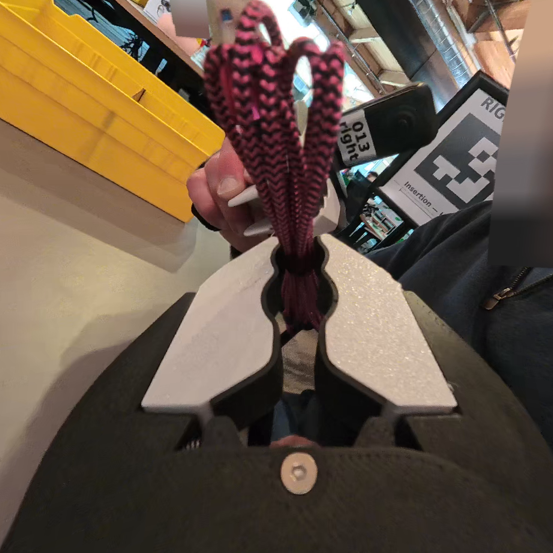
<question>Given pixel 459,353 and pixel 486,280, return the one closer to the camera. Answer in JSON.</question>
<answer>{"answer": "pixel 459,353"}</answer>
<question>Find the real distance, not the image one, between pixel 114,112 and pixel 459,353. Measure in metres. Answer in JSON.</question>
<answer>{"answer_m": 0.390}</answer>
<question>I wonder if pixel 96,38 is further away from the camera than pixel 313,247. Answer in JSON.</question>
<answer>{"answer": true}</answer>
